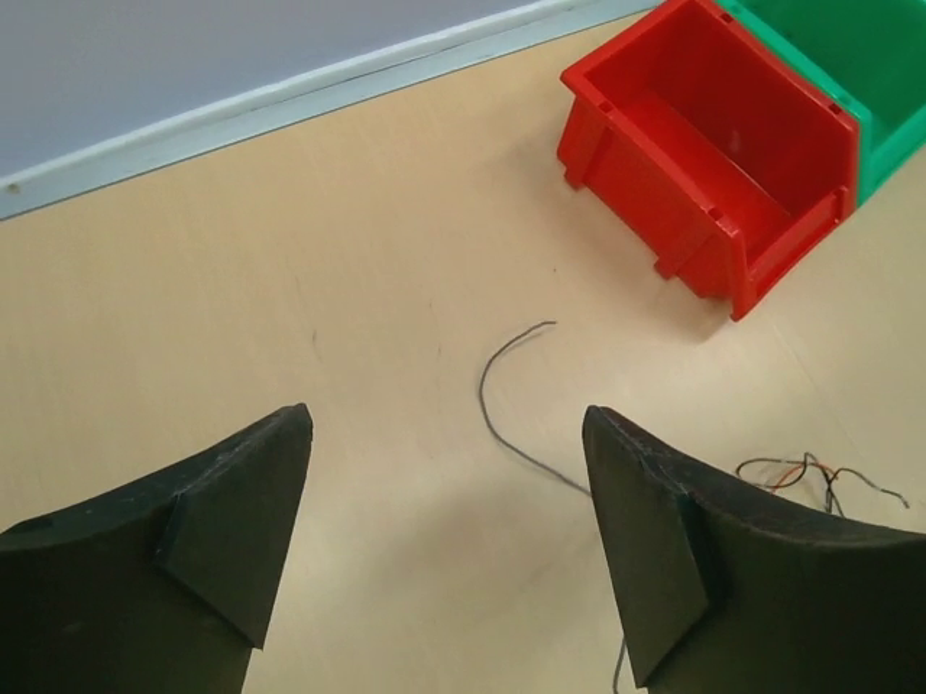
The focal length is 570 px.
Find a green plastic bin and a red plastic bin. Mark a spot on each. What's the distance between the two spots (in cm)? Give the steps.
Green plastic bin: at (860, 49), depth ≈ 41.2 cm
Red plastic bin: at (718, 152), depth ≈ 41.4 cm
Offset in the image plane ≈ 12.8 cm
Depth offset = 41.4 - 41.2 = 0.2 cm
Total distance = √(offset in the image plane² + depth offset²) = √(12.8² + 0.2²) = 12.8 cm
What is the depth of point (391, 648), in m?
0.311
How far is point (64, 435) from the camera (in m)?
0.334
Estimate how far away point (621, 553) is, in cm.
11.6
